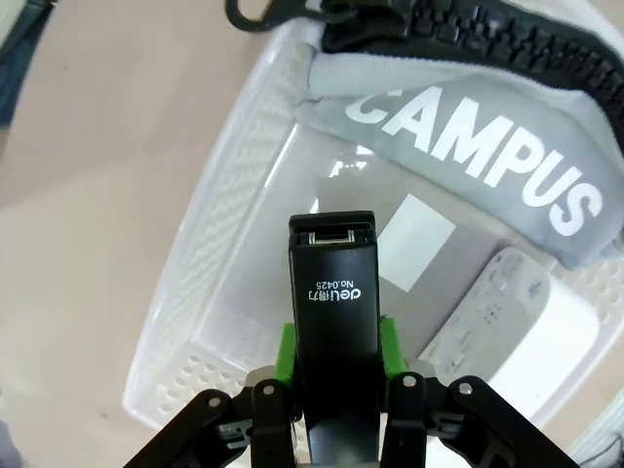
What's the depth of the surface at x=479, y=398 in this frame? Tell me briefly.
Looks like 8.8 centimetres.
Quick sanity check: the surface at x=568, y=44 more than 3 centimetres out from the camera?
yes
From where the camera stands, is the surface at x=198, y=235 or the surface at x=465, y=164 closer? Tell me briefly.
The surface at x=198, y=235 is nearer the lens.
